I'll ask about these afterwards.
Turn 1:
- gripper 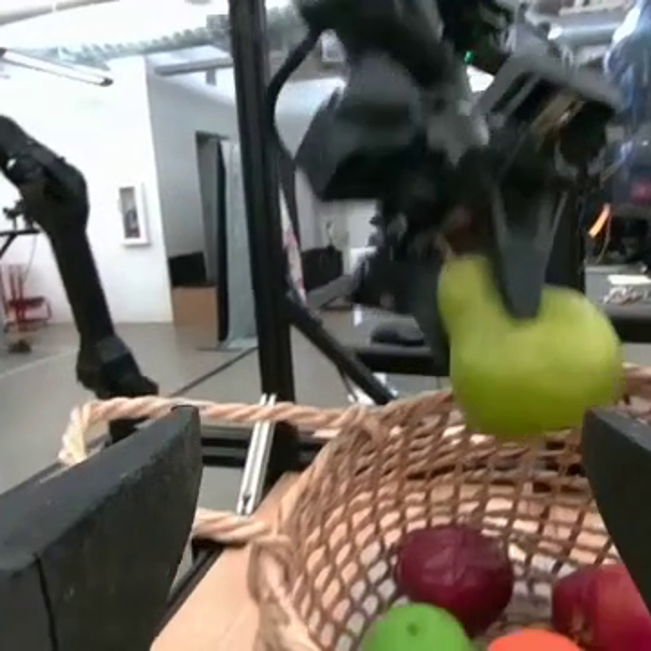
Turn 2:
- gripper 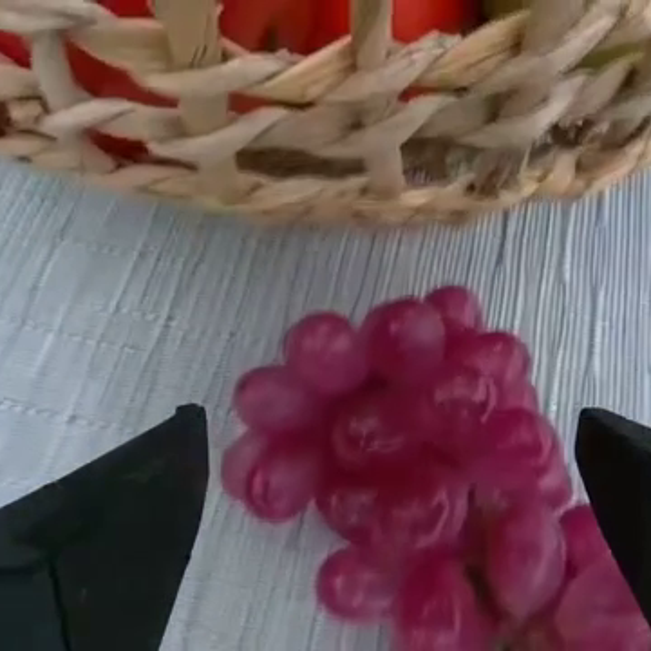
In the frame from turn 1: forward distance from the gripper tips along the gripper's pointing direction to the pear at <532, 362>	5.2 in.
